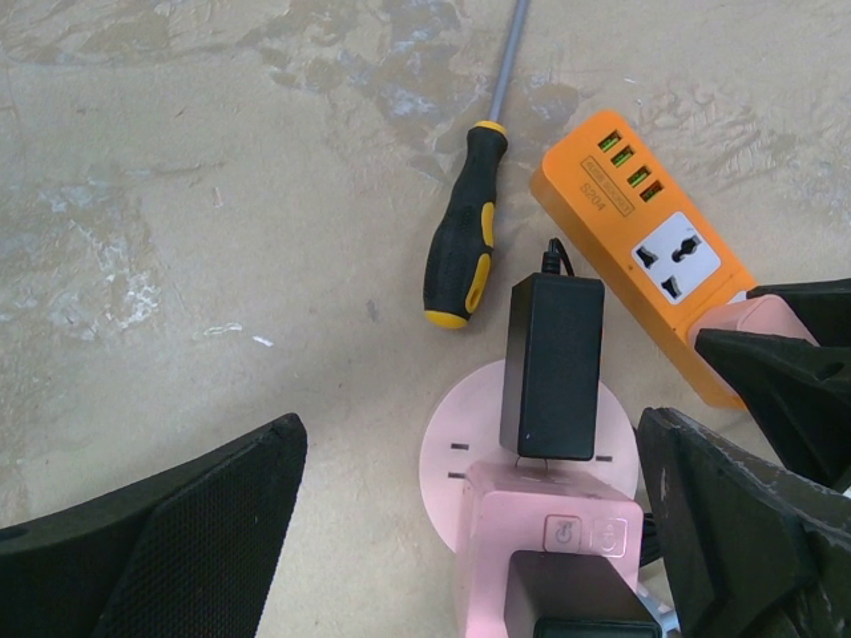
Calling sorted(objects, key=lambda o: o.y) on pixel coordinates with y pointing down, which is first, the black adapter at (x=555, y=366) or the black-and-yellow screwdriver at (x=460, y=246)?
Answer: The black-and-yellow screwdriver.
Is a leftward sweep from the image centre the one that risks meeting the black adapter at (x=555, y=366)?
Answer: No.
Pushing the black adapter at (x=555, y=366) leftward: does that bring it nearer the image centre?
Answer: Yes.
